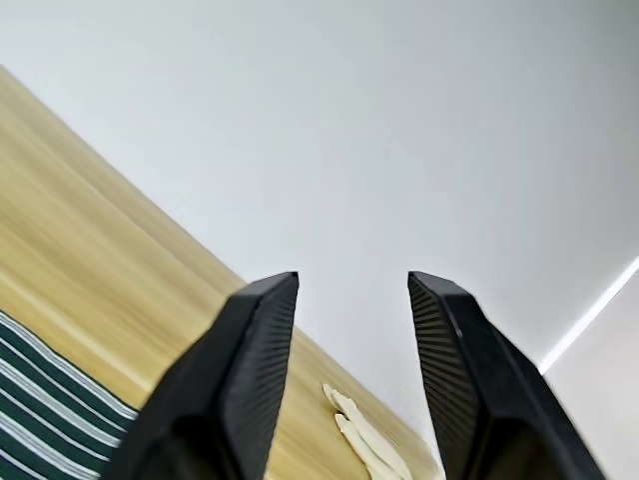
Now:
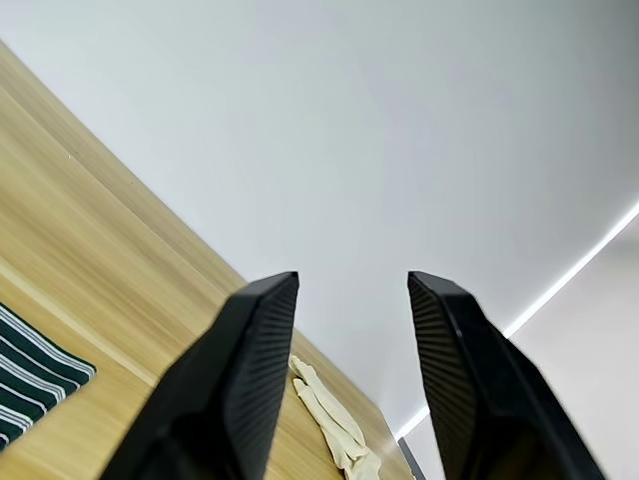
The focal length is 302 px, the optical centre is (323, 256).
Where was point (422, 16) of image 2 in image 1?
[428, 53]
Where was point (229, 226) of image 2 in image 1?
[263, 269]
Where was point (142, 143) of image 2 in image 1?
[182, 204]
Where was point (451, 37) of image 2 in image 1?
[459, 67]
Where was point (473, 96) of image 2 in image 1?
[489, 118]
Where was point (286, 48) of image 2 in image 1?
[303, 103]
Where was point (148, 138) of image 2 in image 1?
[187, 198]
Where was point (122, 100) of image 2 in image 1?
[163, 168]
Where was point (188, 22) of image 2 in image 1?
[215, 94]
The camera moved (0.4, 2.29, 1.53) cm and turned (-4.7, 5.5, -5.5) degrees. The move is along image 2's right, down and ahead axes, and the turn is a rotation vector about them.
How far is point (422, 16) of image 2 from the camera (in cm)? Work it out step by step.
In image 1: (428, 53)
Lens distortion: small
With the camera's turn undone = (428, 53) rotated by (4.7, -5.5, 5.5) degrees = (422, 33)
Parallax in y = 33 − 16 = 17 px
Pixels from centre = 33 − 256 = -223 px
Depth = (focal length × move down − pixels from centre × move ahead) ÷ parallax = (302 × 2.29 − (-223) × 1.53) ÷ 17 = (691.58 − (-341.19)) ÷ 17 = 1032.77 ÷ 17 = 60.8 cm
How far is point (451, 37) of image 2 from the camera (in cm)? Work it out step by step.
In image 1: (459, 67)
Lens distortion: small
With the camera's turn undone = (459, 67) rotated by (4.7, -5.5, 5.5) degrees = (450, 53)
Parallax in y = 53 − 37 = 16 px
Pixels from centre = 53 − 256 = -203 px
Depth = (focal length × move down − pixels from centre × move ahead) ÷ parallax = (302 × 2.29 − (-203) × 1.53) ÷ 16 = (691.58 − (-310.59)) ÷ 16 = 1002.17 ÷ 16 = 62.6 cm
